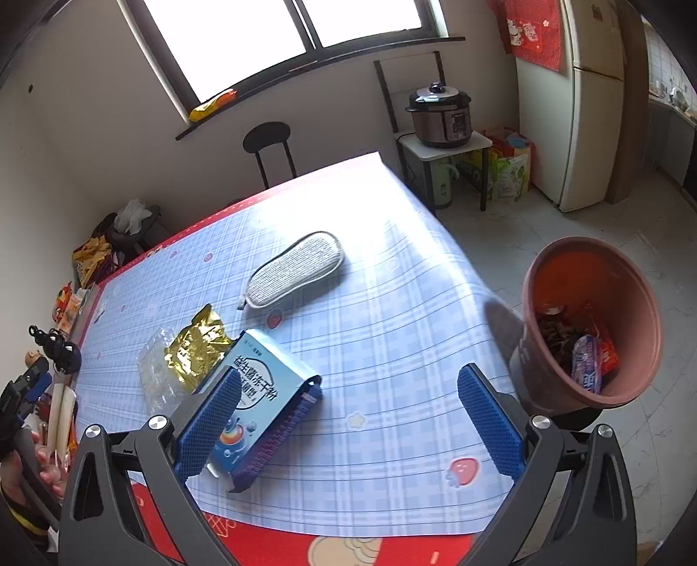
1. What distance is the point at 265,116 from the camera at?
Approximately 106.8 centimeters
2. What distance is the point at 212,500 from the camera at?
Approximately 22.0 centimeters
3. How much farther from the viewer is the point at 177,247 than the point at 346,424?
Approximately 36.4 centimeters
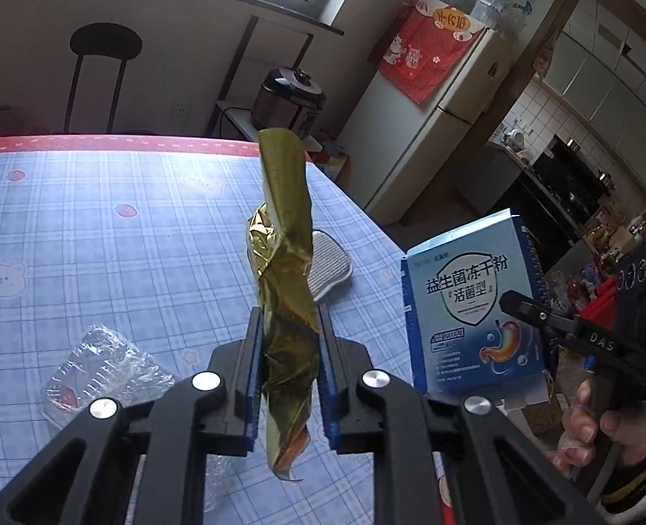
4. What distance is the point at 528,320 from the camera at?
Approximately 23.3 centimeters
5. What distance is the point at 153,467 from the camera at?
Approximately 4.8 centimeters
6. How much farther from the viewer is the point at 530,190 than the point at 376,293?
Approximately 230.4 centimeters
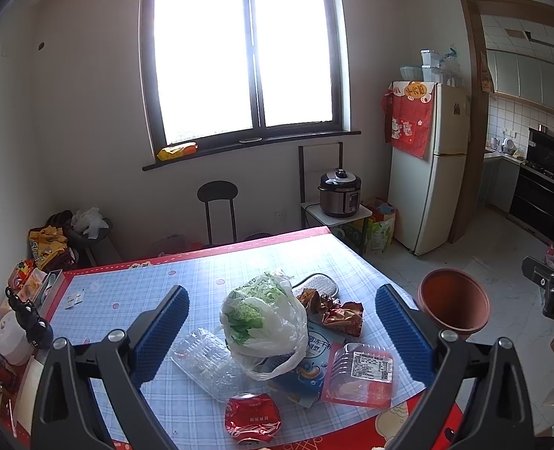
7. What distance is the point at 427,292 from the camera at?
Approximately 59.8 centimeters
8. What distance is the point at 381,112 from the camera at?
Approximately 161.5 centimeters
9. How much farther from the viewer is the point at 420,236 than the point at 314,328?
Approximately 115.1 centimeters
